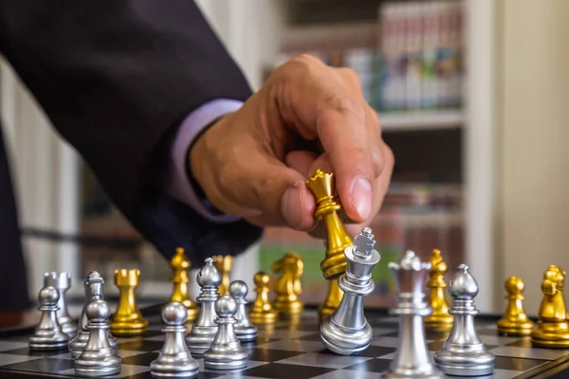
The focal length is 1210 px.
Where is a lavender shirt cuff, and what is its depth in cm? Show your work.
Pixel: (179, 157)
Endpoints: (189, 205), (203, 104)
Apparent size = √((203 - 189)² + (205 - 104)²) = 102 px
Real size ≈ 5.8 cm
Distance = focal length · real size / apparent size = 1210 · 5.8 / 102 = 68.8 cm
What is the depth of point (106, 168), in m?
0.73
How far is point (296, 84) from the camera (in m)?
0.59
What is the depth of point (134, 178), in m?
0.71
